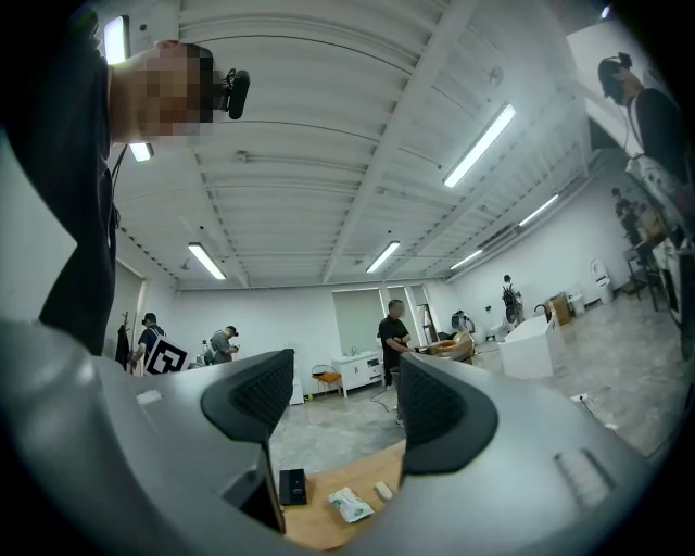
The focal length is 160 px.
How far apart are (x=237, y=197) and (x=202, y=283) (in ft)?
9.301

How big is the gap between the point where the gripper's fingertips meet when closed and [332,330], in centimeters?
396.4

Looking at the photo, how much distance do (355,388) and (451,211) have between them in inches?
164.00

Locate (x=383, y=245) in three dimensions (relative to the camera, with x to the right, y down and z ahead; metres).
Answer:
(0.750, -0.552, 3.301)

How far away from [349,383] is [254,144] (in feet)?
13.045

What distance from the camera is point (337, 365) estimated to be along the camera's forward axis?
10.588 feet

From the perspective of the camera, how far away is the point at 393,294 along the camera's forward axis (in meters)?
4.934

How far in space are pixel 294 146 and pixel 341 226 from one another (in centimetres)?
138.1

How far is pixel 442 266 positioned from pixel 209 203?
5.449m

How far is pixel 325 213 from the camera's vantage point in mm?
2190

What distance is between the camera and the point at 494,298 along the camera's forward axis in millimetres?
3604

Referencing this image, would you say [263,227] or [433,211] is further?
[433,211]

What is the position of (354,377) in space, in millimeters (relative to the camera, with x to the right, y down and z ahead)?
(146, 2171, 3050)

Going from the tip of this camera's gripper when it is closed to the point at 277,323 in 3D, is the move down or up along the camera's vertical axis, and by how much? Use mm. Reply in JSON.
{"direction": "down", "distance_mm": 1097}

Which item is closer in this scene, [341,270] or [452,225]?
[452,225]

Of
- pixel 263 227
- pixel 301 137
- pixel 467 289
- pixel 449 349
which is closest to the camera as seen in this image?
pixel 301 137

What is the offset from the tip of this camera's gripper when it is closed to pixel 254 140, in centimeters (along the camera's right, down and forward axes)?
(-82.7, -124.1, 100.7)

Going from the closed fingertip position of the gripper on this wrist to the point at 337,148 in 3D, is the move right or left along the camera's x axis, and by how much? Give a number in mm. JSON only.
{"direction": "left", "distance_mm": 94}

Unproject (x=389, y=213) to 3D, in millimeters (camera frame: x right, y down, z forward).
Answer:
(647, -920, 2411)

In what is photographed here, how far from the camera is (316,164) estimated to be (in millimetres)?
1499

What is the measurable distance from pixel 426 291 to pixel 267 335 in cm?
468.4

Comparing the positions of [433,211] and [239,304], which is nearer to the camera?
[433,211]

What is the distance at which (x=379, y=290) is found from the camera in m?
4.827

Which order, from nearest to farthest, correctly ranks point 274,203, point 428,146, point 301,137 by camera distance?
point 301,137
point 428,146
point 274,203

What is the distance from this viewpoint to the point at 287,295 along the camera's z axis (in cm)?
382.7

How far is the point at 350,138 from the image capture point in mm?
1300

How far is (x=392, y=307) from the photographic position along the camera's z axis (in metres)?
2.009
